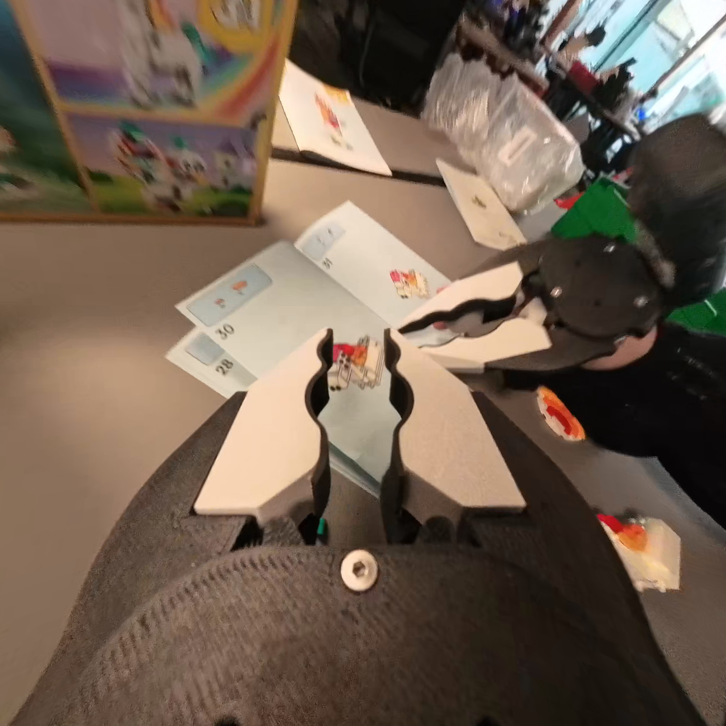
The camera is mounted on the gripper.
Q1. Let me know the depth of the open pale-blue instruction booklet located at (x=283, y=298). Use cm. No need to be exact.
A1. 23 cm

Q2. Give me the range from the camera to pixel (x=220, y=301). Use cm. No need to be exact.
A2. 21 cm

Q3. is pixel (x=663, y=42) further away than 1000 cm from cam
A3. No

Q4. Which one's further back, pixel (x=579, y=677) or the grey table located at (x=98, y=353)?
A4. The grey table located at (x=98, y=353)

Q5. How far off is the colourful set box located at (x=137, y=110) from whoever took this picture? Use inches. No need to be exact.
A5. 6 in

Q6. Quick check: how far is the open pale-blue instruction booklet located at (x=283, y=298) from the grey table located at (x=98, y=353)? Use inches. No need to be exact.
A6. 4 in

